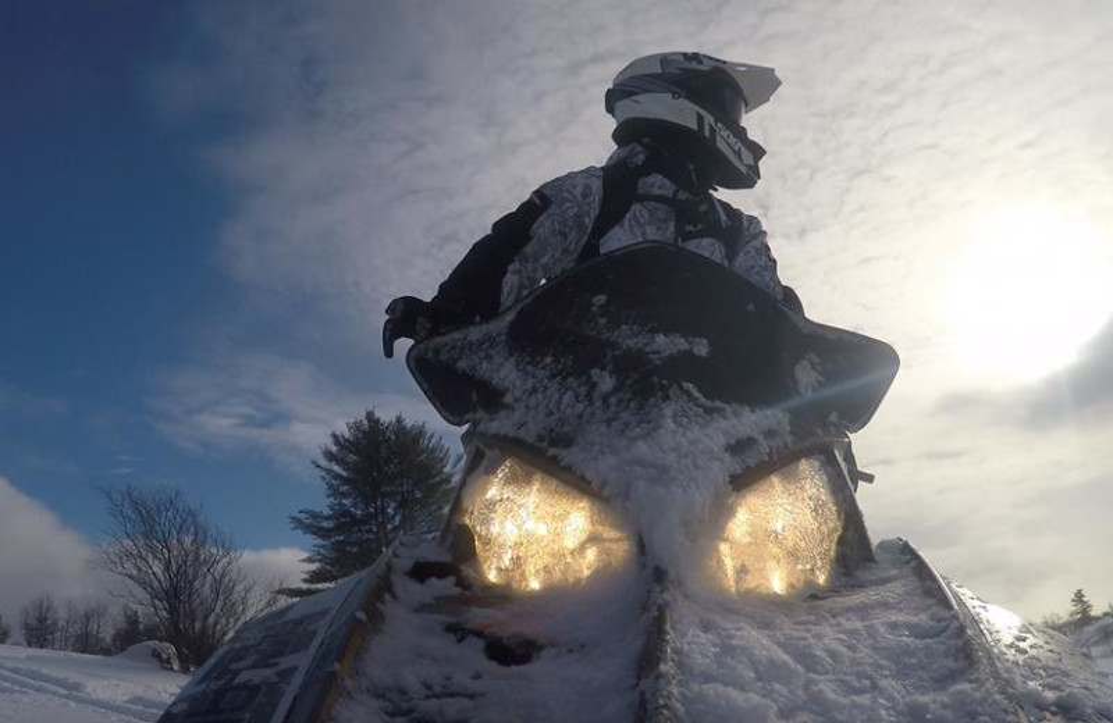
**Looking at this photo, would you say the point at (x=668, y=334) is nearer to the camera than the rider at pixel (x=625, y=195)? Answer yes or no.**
yes

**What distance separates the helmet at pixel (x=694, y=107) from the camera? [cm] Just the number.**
200

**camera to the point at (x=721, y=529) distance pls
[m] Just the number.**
1.13

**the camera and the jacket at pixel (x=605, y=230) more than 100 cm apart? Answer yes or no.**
yes

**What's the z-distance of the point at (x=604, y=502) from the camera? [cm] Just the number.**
114

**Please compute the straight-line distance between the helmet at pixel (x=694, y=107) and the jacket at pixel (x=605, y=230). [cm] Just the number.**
32

